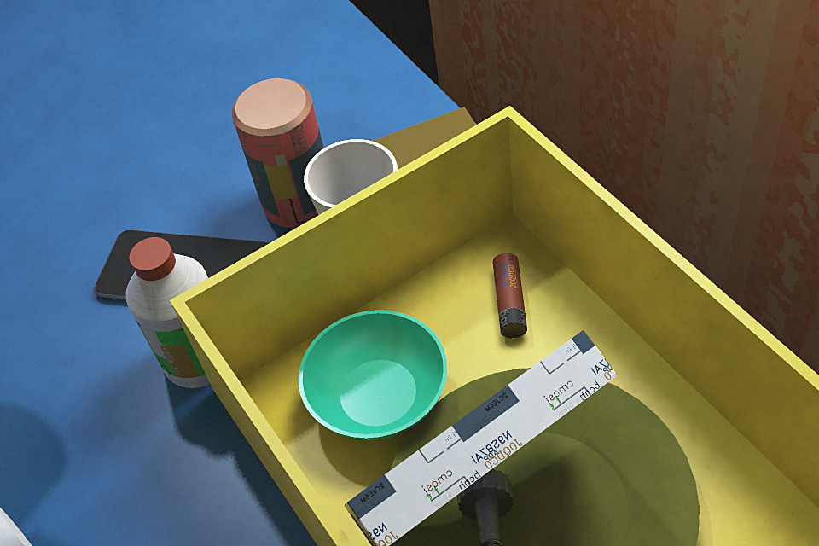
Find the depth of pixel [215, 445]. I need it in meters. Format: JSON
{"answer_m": 0.818}
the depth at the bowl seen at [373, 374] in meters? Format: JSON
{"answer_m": 0.828}
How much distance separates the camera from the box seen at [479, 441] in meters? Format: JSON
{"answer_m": 0.642}
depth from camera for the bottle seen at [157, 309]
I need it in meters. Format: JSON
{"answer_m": 0.777}
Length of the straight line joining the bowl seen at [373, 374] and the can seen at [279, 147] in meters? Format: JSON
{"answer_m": 0.198}
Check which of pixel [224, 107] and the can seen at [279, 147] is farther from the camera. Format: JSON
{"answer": "pixel [224, 107]"}
